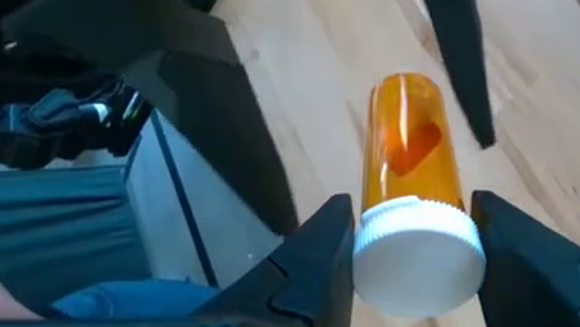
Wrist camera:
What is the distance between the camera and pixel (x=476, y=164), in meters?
0.338 m
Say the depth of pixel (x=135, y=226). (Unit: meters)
2.804 m
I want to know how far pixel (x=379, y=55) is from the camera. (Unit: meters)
0.405 m
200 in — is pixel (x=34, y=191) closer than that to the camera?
Yes
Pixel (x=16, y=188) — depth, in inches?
103.2 in
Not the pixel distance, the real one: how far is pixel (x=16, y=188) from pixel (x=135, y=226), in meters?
0.576 m
